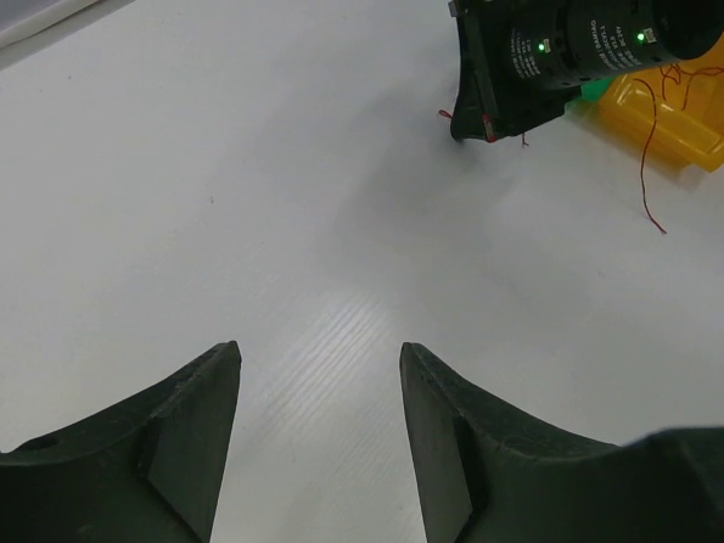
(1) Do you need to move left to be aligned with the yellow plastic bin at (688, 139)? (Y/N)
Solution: N
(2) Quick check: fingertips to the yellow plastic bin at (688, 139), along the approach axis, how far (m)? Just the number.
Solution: 0.288
